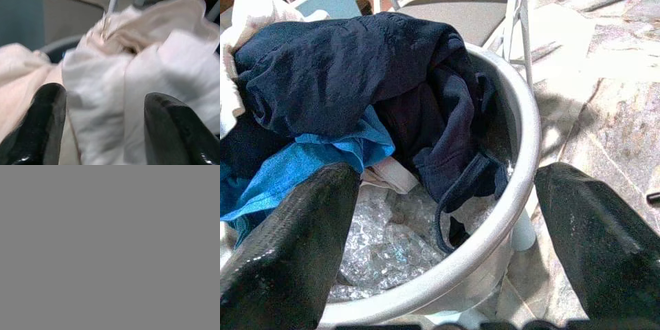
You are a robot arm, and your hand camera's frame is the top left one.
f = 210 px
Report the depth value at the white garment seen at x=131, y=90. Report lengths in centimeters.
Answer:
11.4 centimetres
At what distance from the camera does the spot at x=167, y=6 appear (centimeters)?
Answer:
15.7 centimetres
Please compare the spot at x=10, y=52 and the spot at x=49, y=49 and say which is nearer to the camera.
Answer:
the spot at x=10, y=52
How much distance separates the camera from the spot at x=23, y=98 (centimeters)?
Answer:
15.9 centimetres
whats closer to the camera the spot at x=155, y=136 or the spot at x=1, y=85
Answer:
the spot at x=155, y=136
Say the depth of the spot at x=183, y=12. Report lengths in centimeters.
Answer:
15.3 centimetres
